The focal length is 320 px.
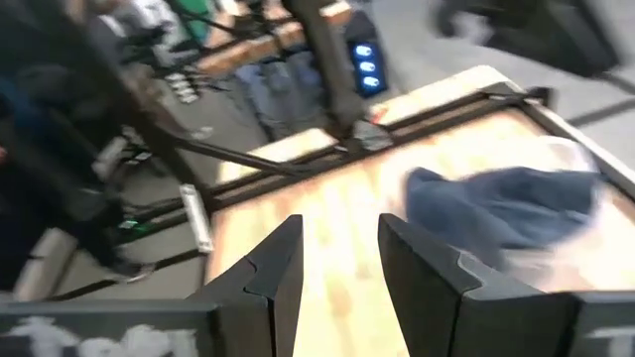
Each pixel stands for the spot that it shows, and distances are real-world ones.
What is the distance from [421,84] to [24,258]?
3.150m

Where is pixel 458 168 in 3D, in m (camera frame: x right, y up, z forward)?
(0.283, 0.016, 0.639)

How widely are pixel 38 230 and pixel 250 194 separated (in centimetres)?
264.0

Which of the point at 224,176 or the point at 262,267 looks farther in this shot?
the point at 224,176

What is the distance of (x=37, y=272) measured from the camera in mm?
2307

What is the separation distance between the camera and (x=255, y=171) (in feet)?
2.705

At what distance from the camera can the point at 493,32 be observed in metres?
0.231

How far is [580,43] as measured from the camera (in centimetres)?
21.4

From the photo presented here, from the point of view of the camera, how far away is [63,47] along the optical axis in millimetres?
501

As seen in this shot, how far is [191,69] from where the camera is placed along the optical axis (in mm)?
1670

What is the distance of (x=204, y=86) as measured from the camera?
1.761 metres

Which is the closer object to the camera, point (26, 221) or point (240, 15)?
point (240, 15)

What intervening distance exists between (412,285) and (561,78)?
244.1 cm

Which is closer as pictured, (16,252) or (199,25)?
(199,25)

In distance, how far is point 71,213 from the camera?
27.04 inches

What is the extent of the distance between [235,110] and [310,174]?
1279mm

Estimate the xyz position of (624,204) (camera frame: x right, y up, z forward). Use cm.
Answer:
(46.7, -4.3, 48.4)
